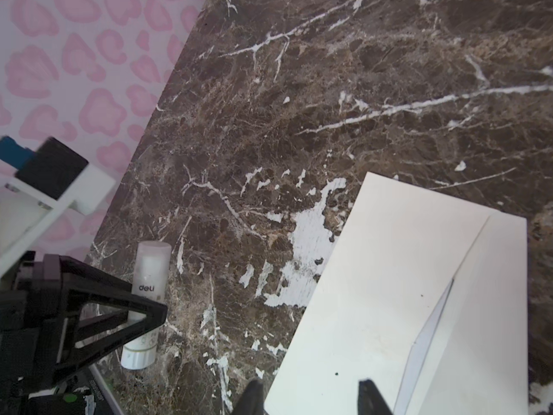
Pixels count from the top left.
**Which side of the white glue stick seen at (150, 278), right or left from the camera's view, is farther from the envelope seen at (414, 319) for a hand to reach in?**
left

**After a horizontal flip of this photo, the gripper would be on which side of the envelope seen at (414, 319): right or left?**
right

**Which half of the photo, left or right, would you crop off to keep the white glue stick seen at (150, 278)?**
right

